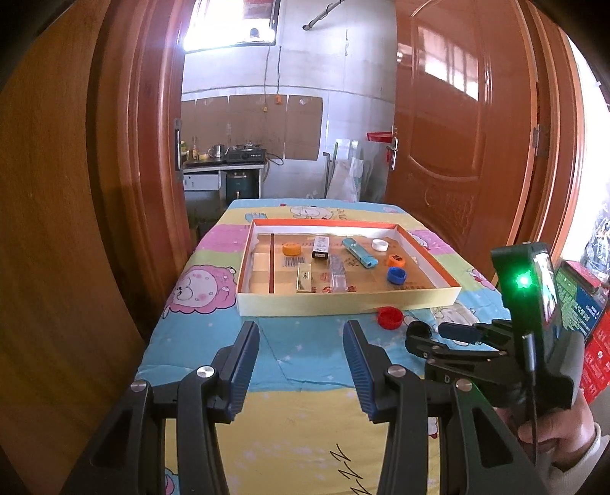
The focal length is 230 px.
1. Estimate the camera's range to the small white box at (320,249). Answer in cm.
Roughly 36.3 cm.
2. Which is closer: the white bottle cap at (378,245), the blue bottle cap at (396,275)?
the blue bottle cap
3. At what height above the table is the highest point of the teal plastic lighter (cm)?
It reaches 1.9 cm.
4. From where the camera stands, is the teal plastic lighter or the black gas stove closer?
The teal plastic lighter is nearer the lens.
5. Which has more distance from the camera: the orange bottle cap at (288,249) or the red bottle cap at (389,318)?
The orange bottle cap, by depth.
